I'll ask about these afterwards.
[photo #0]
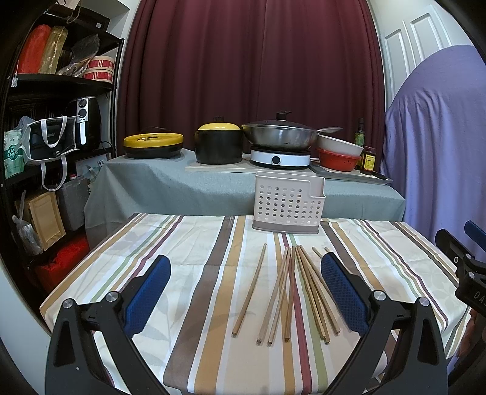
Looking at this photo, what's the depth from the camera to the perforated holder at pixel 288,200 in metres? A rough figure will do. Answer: 0.46 metres.
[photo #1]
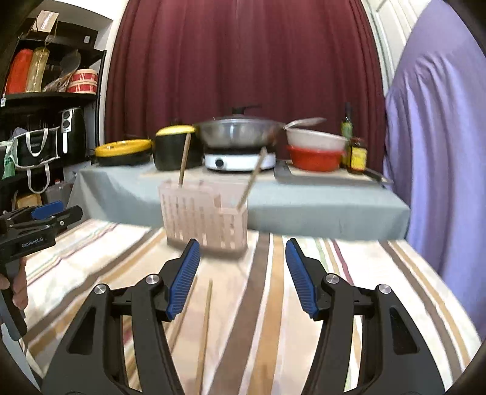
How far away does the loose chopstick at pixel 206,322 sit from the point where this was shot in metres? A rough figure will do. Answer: 0.21 metres.
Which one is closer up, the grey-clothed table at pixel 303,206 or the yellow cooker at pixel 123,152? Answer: The grey-clothed table.
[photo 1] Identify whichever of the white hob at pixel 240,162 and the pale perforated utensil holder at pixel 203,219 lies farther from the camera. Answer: The white hob.
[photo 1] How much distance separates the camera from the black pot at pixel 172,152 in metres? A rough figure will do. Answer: 0.66 metres.
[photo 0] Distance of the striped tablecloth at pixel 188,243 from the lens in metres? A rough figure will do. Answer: 0.43 metres.
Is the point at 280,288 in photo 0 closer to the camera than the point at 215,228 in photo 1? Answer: Yes.
